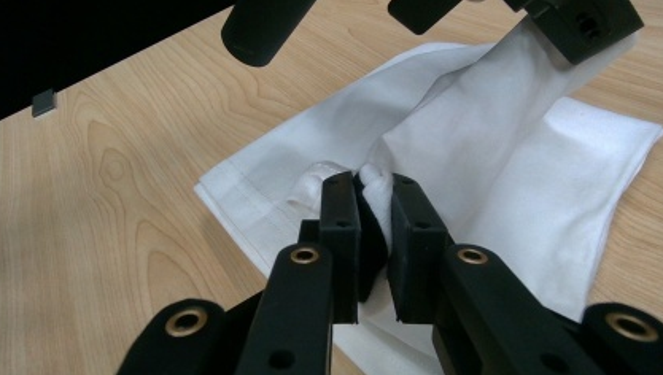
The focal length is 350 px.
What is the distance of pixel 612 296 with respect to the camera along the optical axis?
0.134 meters

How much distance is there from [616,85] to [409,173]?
179 mm

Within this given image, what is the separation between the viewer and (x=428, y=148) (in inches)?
4.80

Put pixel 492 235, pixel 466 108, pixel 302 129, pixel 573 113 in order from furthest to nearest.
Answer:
pixel 302 129 → pixel 573 113 → pixel 492 235 → pixel 466 108

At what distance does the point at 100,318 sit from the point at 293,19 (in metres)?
0.172

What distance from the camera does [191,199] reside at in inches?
8.55

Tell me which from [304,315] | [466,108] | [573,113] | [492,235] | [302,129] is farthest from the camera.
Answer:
[302,129]

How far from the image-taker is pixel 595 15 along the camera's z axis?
0.117 metres

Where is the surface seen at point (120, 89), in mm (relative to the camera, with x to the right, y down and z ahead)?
(-207, -96, 336)

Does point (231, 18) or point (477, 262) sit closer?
point (477, 262)

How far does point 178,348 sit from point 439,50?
0.262 metres

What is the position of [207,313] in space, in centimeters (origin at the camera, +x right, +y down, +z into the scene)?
(-2.1, 2.2, 5.9)

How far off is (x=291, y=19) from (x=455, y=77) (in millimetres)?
70

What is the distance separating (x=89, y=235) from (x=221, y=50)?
216 mm

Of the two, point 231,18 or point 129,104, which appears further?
point 129,104

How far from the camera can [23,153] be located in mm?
297

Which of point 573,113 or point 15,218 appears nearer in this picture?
point 573,113

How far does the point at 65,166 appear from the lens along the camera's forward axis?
27.0 cm

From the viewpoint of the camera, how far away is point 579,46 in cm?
12.4

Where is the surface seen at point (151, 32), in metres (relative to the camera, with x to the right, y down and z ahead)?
(-0.290, -0.251, 0.555)

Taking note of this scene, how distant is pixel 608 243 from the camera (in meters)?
0.147

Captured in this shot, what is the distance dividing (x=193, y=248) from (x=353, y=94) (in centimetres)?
14.4

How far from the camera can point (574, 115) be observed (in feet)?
0.605
